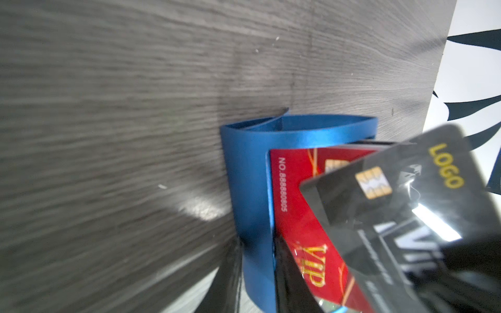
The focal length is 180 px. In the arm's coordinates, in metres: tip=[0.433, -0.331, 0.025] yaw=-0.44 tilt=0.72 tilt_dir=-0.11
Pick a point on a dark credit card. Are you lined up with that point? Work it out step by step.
Dark credit card: pixel (406, 201)
Spot straight below the gripper: (253, 252)
Offset right in the image ≈ 0.025 m
Offset up in the image ≈ 0.041 m
Image right, in the arm's axes = (cos(yaw), sin(yaw)) = (cos(-0.44), sin(-0.44)) = (0.905, -0.426)
Image up, in the arm's axes = (-sin(yaw), cos(yaw)) = (0.426, 0.905)
Move = offset right × image right + offset up × image up = 0.025 × (0.905, -0.426) + 0.041 × (0.426, 0.905) = (0.040, 0.026) m
Goal = tip + move = (0.433, -0.331) + (0.040, 0.026) = (0.473, -0.305) m
Distance to move = √(0.040² + 0.026²) = 0.048 m
Lined up (within 0.02 m)? 0.048 ≥ 0.02, so no
